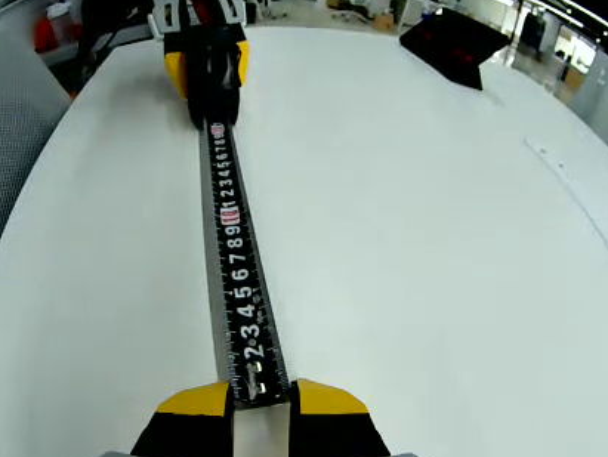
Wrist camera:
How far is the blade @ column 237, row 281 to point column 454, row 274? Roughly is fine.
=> My estimate is 14 cm.
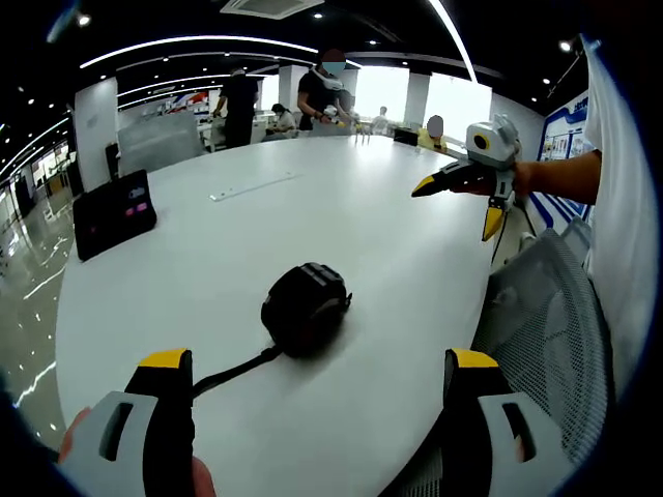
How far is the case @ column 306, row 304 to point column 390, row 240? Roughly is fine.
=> My estimate is 28 cm.
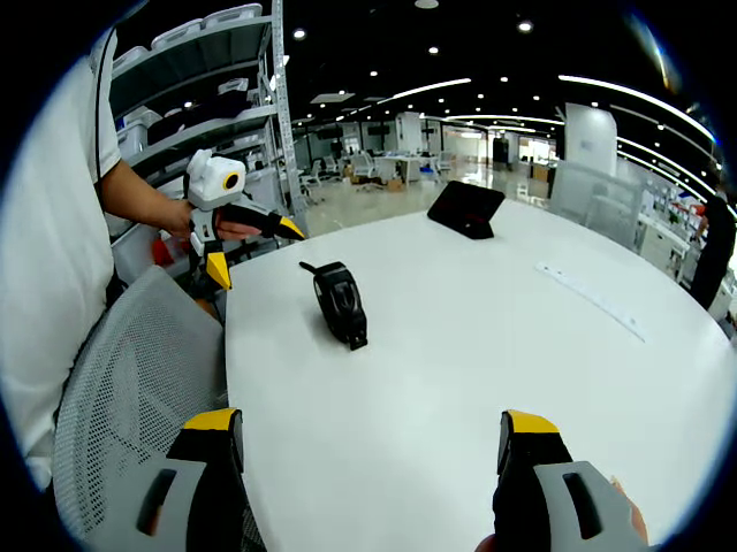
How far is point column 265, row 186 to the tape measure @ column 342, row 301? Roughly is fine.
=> My estimate is 110 cm.
